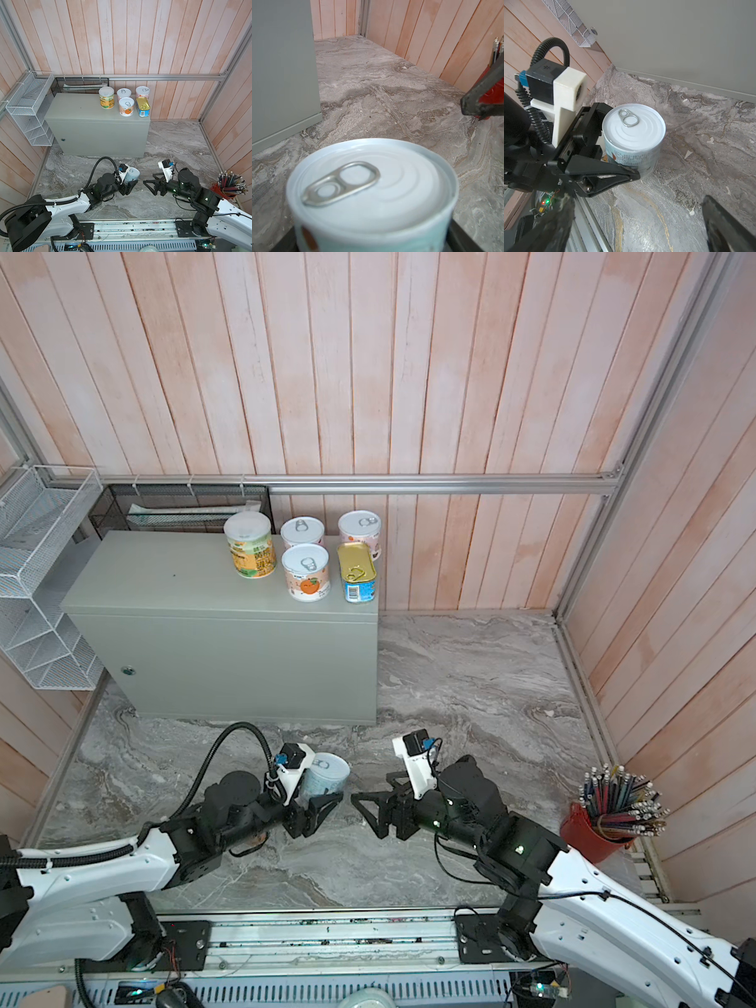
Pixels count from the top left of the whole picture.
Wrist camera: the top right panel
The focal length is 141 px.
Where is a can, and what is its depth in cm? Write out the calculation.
Location: (633, 135)
Endpoints: (623, 165), (640, 104)
Size in pixels = sqrt((640 - 623)**2 + (165 - 104)**2) = 63 px
Real size ~ 7.9 cm
Depth = focal length * real size / size in pixels = 141 * 7.9 / 63 = 17.7 cm
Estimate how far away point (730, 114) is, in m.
0.274
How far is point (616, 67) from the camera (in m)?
0.603
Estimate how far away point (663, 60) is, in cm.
34.6
